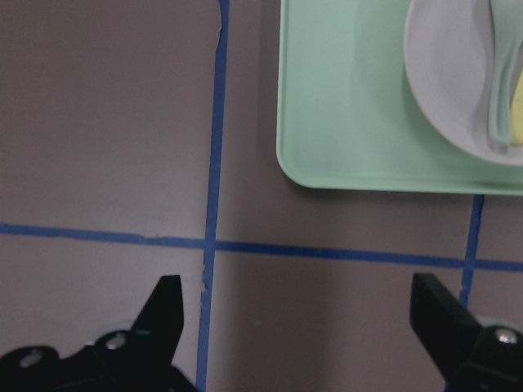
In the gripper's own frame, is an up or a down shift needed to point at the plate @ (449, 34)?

up

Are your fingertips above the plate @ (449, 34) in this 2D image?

no

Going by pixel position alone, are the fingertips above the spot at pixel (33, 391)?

yes

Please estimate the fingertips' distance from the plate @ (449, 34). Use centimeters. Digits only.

28

